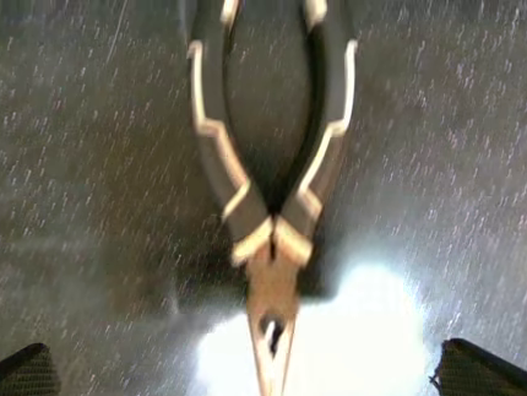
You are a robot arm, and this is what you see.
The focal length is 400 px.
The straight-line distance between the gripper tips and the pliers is 2 inches.
